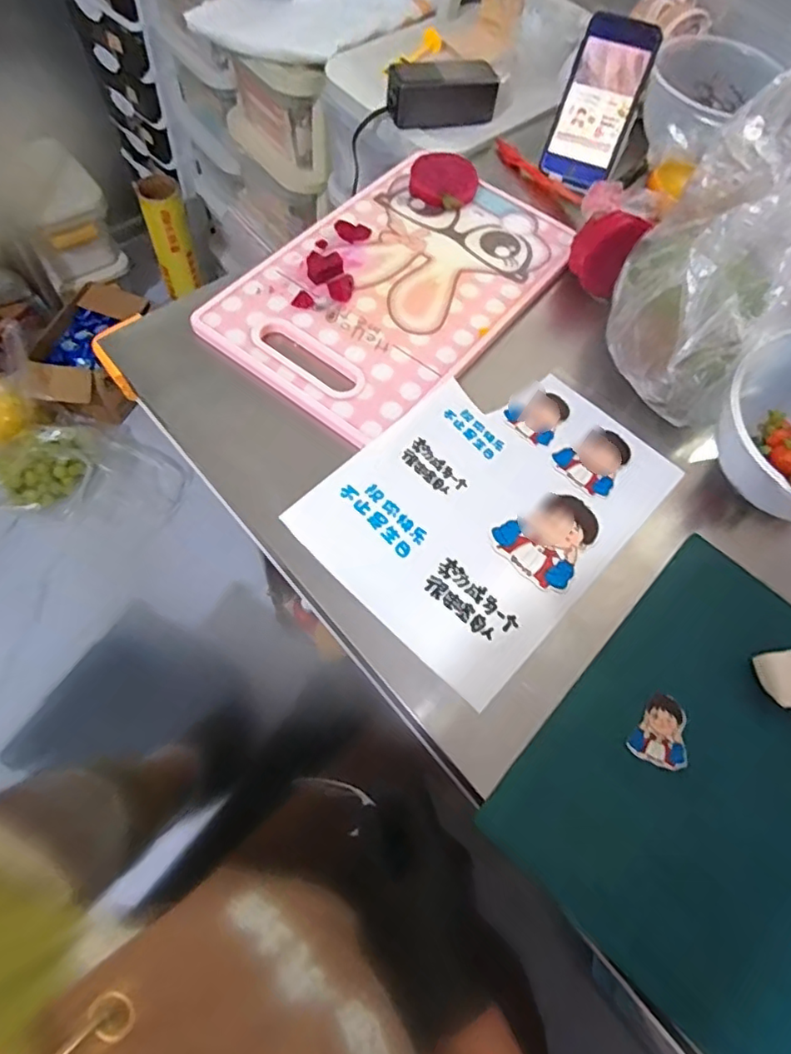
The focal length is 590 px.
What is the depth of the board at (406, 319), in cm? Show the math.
Opposite edges: (191, 326), (574, 231)
True size across the line of sight ≈ 38.7 cm
Apparent size = √((574 - 191)² + (326 - 231)²) = 395 px
Distance from the camera = focal length · true size / apparent size = 590 · 38.7 / 395 = 57.8 cm
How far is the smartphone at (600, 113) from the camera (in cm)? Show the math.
Opposite edges: (629, 16), (570, 188)
True size across the line of sight ≈ 19.9 cm
Apparent size = √((629 - 570)² + (188 - 16)²) = 182 px
Distance from the camera = focal length · true size / apparent size = 590 · 19.9 / 182 = 64.5 cm
